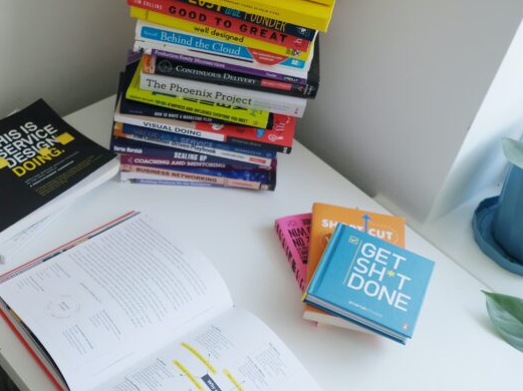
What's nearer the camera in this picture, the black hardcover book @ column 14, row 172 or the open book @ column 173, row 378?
open book
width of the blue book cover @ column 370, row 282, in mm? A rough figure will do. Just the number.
123
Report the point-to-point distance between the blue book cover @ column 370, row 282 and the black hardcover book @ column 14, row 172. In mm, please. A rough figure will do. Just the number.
448
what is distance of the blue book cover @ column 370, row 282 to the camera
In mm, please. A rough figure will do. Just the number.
1048
